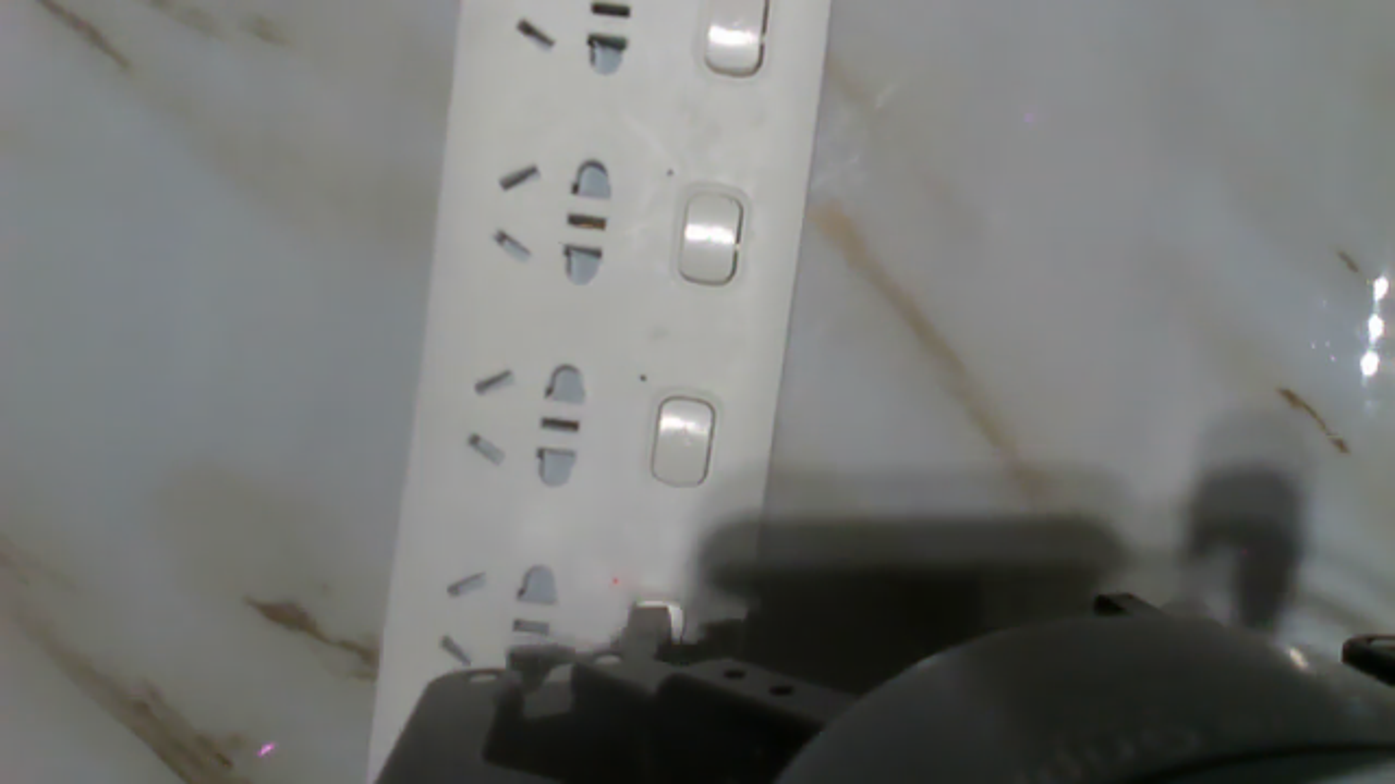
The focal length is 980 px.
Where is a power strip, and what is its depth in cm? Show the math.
Position in the image: (637, 101)
Edges: (424, 366), (774, 408)
Size in the image = √((774 − 424)² + (408 − 366)²) = 353 px
Physical size ≈ 7.3 cm
Distance = focal length × physical size / size in the image = 980 × 7.3 / 353 = 20.3 cm
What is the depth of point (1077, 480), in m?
0.233
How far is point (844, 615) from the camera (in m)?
0.234
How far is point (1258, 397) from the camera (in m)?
0.232
